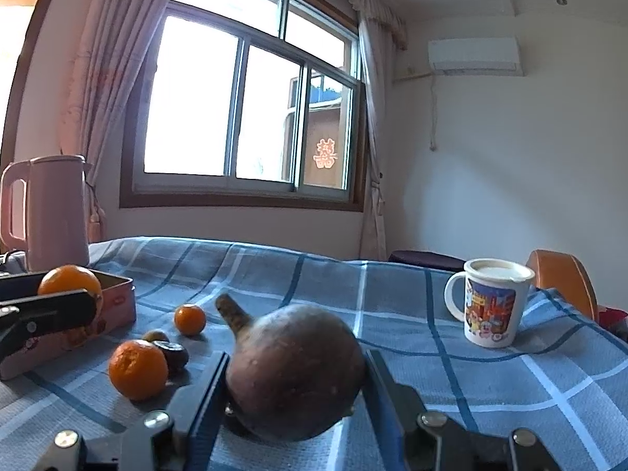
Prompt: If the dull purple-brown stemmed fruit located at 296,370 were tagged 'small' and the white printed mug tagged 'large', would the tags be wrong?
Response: No

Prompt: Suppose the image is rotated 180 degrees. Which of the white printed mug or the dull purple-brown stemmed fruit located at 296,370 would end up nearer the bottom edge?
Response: The white printed mug

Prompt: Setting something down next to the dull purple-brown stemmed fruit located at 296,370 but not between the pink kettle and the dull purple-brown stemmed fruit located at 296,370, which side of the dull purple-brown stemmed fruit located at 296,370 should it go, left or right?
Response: Right

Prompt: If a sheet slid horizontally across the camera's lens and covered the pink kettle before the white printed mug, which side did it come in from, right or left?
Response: Left

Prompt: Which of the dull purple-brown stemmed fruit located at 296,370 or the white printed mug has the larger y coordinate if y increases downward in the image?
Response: The dull purple-brown stemmed fruit

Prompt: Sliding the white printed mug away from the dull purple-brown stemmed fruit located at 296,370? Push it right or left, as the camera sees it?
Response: Right

